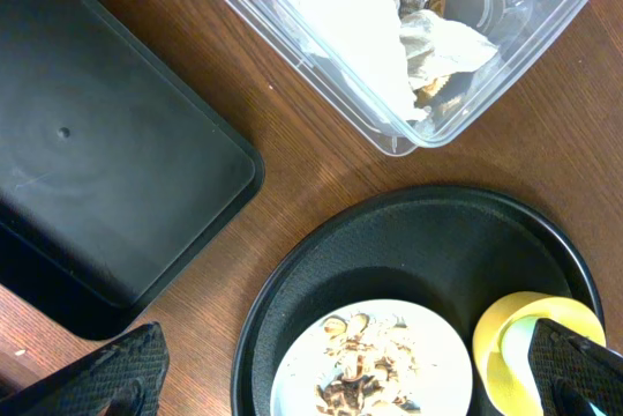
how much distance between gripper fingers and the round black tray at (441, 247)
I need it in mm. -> I'd put it at 265 millimetres.
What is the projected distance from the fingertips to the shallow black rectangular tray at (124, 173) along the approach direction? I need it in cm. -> Something like 20.3 centimetres.
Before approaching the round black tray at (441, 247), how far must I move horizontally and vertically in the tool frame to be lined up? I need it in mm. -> To line the gripper up with the round black tray at (441, 247) in its own frame, it should move 82 millimetres to the right and 113 millimetres down.
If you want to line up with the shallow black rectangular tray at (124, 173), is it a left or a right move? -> Left!
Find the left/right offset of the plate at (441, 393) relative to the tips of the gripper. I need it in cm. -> Something like 8.7 centimetres to the right.
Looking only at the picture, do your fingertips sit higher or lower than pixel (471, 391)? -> In the picture, the fingertips appear higher than pixel (471, 391).
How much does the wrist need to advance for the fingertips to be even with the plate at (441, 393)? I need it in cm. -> That'd be 17.7 centimetres.
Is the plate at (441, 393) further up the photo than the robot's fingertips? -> No.
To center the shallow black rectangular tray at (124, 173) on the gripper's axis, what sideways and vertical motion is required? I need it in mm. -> It's 179 millimetres to the left and 32 millimetres down in the gripper's frame.
